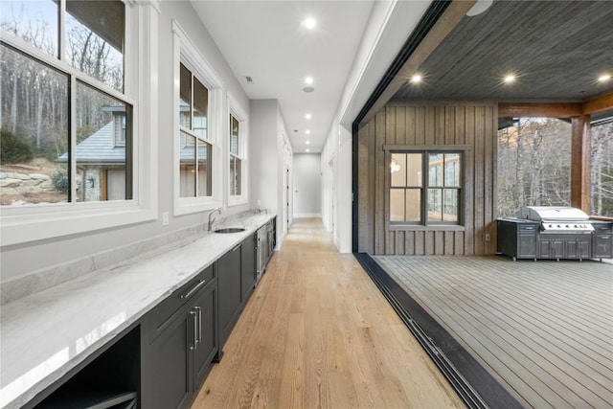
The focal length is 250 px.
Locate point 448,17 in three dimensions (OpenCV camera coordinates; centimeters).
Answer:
(106, -139, 189)

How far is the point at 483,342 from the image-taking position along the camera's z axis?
2182 mm

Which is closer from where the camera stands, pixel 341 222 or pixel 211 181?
pixel 211 181

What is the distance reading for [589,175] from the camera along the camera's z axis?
5.00m

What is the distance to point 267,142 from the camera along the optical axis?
542 cm

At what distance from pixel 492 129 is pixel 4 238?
6.64m

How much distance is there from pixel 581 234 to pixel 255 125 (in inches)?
262

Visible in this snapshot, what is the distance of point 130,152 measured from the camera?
185cm

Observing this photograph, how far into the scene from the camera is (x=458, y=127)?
16.7 feet

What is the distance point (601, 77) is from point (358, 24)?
4344mm

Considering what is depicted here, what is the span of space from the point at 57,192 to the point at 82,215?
0.16 metres

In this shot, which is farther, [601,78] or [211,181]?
[601,78]

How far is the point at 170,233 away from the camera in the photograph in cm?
220

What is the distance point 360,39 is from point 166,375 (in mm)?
3733

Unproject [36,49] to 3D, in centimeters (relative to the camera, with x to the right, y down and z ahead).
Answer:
(-128, -74, 120)

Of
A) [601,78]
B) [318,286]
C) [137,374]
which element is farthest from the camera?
[601,78]

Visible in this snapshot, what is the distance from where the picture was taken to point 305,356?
201 cm

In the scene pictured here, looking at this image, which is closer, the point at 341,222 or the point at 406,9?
the point at 406,9

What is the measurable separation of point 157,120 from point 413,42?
2.32m

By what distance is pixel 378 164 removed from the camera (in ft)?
17.1

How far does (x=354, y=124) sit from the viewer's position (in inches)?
204

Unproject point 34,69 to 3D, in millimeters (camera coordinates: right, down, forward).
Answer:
(-1291, -642, 1201)

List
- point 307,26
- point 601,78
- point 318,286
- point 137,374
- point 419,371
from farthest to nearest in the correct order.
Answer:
point 601,78
point 318,286
point 307,26
point 419,371
point 137,374
